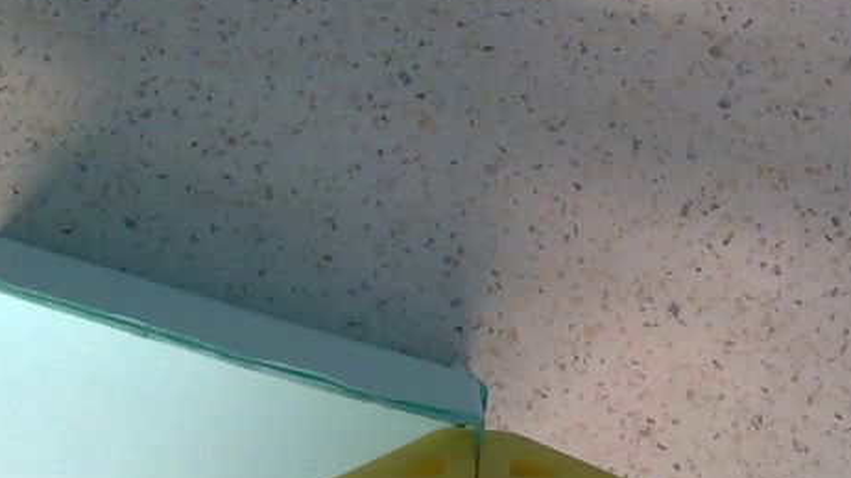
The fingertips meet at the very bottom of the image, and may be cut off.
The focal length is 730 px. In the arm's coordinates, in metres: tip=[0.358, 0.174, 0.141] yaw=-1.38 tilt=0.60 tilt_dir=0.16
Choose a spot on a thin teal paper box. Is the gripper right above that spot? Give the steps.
Thin teal paper box: pixel (65, 395)
Going straight down, the gripper lands at: (468, 376)
Gap right in the picture ≈ -0.071 m
Gap up in the picture ≈ 0.006 m, after correcting for the viewing angle (in raw pixels, the point is below the landing spot)
Picture right, in the arm's axes = (cos(yaw), sin(yaw)) = (cos(-1.38), sin(-1.38)) = (0.190, -0.982)
Picture up, in the arm's axes = (-sin(yaw), cos(yaw)) = (0.982, 0.190)
Move = gap right × picture right + gap up × picture up = -0.071 × (0.190, -0.982) + 0.006 × (0.982, 0.190) = (-0.008, 0.071) m
New position = tip + move = (0.358, 0.174) + (-0.008, 0.071) = (0.350, 0.245) m
Distance to move = √((-0.008)² + 0.071²) = 0.071 m
Lined up (within 0.02 m)? 0.071 ≥ 0.02, so no
